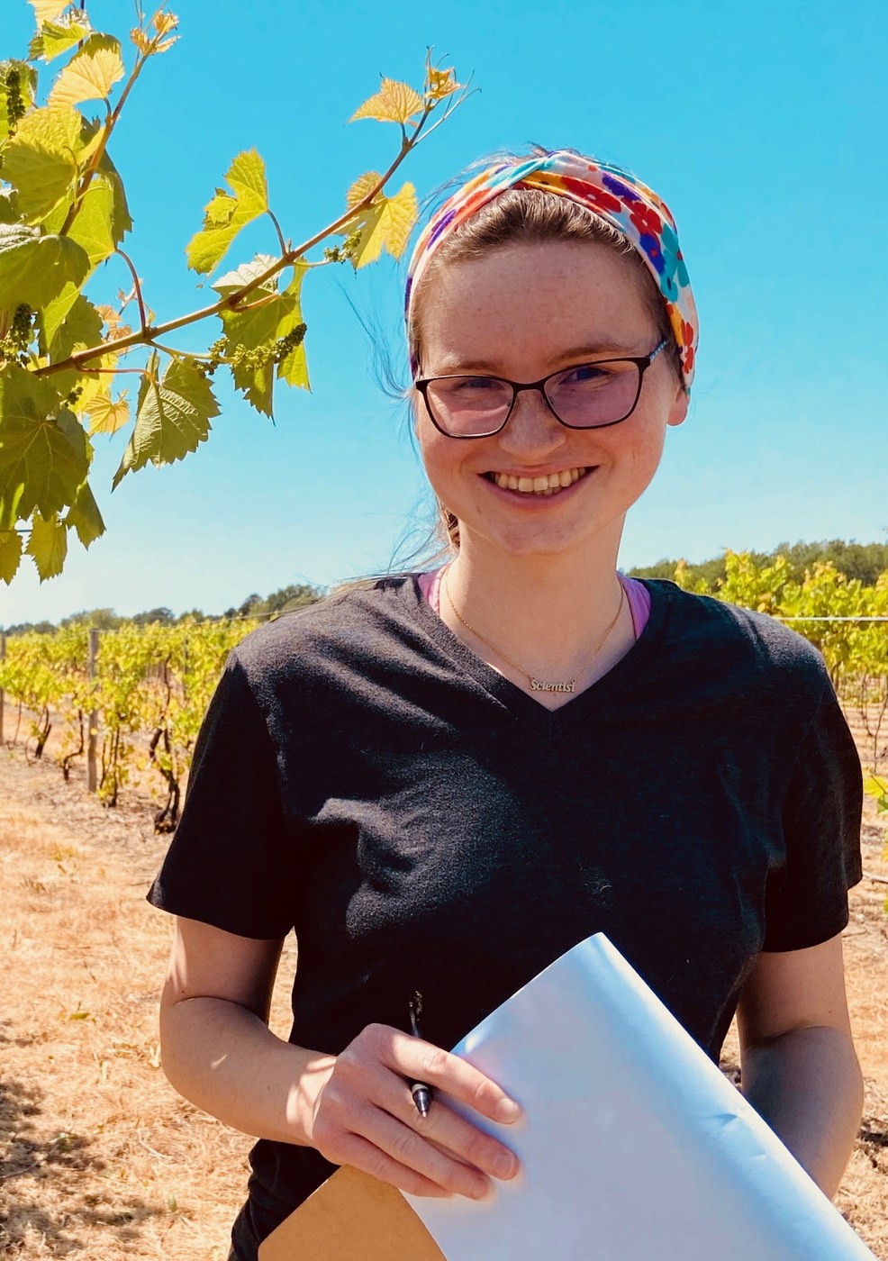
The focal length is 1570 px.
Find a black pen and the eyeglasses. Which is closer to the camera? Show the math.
Black pen: pixel (419, 1086), depth ~ 77.1 cm
Eyeglasses: pixel (557, 388), depth ~ 90.7 cm
Comparison: 77.1 < 90.7
Closer to the camera: black pen
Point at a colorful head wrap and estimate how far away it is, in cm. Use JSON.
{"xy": [599, 199], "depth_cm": 93.6}
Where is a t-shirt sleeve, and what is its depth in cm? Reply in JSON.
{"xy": [231, 823], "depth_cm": 92.5}
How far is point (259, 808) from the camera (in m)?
0.931
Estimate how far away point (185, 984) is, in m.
0.944
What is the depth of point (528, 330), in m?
0.895
